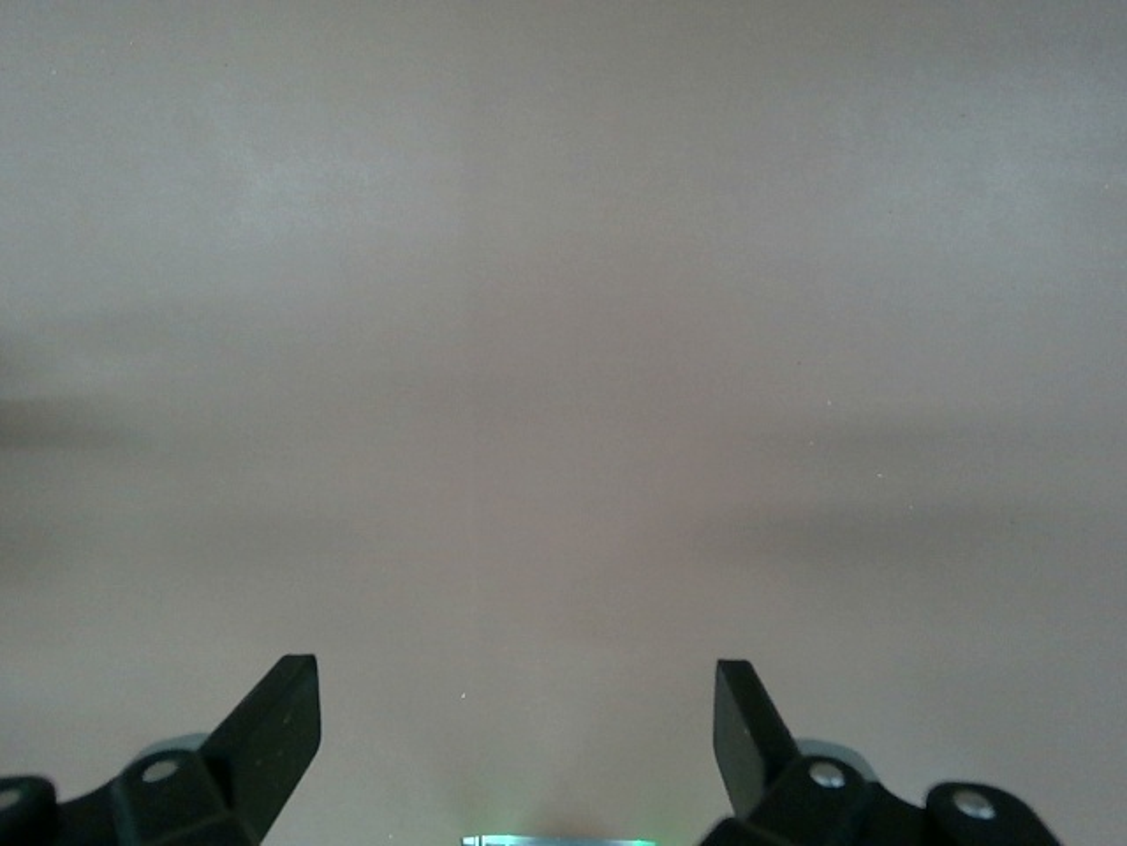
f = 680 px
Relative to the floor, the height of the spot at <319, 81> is 0 centimeters.
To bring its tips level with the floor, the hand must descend 42 centimeters.
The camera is 56 centimeters above the floor.
